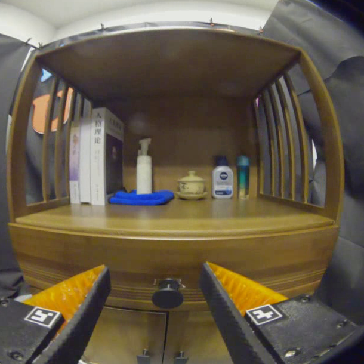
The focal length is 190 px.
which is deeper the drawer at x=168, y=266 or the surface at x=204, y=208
The surface at x=204, y=208
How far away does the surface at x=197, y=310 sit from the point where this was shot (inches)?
8.7 in
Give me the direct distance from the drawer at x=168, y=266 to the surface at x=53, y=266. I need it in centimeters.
17.7 cm
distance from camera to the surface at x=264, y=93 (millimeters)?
464 mm
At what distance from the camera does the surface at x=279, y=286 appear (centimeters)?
22.7 cm
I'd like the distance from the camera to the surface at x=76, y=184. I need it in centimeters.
41.3 cm
